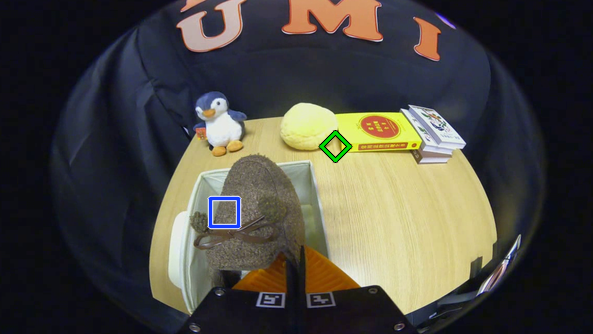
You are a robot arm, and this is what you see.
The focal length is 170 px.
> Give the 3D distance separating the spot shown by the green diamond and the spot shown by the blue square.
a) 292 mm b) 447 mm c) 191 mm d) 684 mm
b
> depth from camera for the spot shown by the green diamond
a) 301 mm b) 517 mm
b
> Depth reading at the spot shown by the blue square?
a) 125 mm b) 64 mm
a
